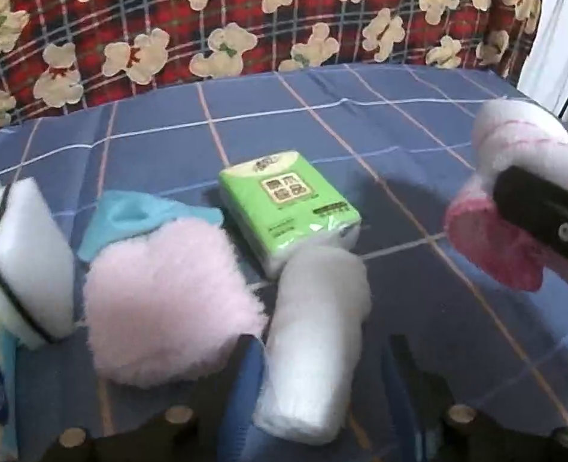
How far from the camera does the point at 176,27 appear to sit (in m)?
0.33

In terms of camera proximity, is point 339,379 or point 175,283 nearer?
point 339,379

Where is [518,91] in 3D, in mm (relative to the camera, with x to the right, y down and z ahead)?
(333, -209, 424)

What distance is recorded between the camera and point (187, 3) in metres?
0.32

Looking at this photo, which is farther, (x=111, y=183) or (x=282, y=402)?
(x=111, y=183)

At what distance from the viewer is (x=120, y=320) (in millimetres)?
123

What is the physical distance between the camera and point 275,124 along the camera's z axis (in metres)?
0.30

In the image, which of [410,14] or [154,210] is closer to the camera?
[154,210]

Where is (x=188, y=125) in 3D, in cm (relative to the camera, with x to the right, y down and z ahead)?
(-8.2, -9.0, 29.6)

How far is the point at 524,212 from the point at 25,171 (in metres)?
0.34

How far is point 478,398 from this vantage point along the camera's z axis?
0.13 metres

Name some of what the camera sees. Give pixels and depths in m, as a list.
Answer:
- green tissue pack [287,207]: 0.172 m
- white sponge [30,256]: 0.123 m
- teal cloth [135,217]: 0.160 m
- blue checked cloth [392,129]: 0.295 m
- white towel roll [314,351]: 0.111 m

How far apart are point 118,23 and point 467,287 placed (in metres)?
0.38

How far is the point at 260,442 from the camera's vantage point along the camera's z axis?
11.6cm

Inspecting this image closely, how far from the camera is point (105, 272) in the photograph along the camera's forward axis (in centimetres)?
13.7

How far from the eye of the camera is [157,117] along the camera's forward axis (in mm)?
308

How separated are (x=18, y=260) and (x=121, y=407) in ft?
0.23

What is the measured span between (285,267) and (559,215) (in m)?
0.10
